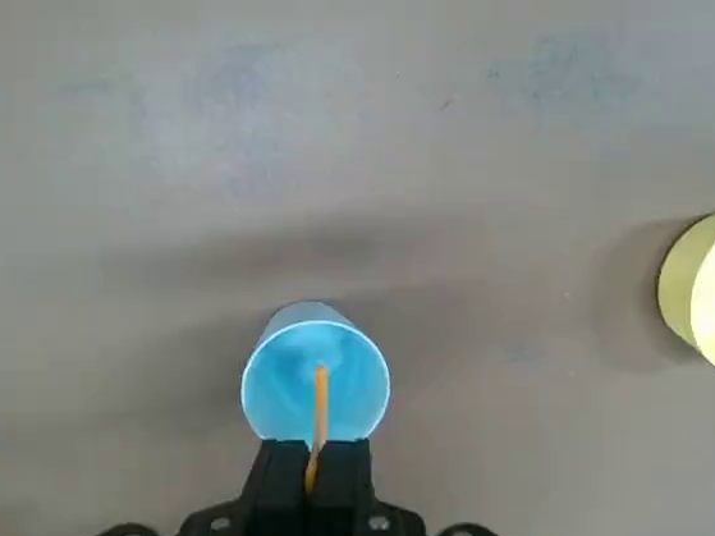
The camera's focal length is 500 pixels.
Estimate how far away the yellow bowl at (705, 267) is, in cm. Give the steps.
Real size: about 9.5 cm
Opposite edges: (705, 218), (705, 357)
Size in pixels = 357 - 218 = 139 px
Distance from the camera = focal length * real size / size in pixels = 500 * 9.5 / 139 = 34.2 cm
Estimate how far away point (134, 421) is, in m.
0.324
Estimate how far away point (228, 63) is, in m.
0.279
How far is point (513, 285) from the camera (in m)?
0.340
